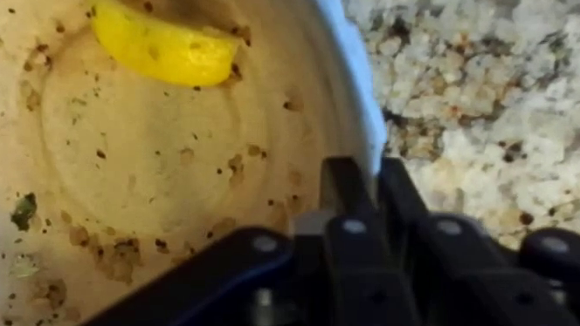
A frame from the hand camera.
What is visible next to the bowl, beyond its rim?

A speckled, stone-like surface is next to the bowl.

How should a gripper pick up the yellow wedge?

Gently, without squashing it.

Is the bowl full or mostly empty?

The bowl is mostly empty.

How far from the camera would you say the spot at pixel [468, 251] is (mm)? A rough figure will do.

Somewhere near 121 mm.

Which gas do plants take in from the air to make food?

Carbon dioxide

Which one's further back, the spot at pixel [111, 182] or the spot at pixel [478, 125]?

The spot at pixel [111, 182] sits farther back.

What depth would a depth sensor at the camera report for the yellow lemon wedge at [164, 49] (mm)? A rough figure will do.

Roughly 207 mm from the viewpoint.

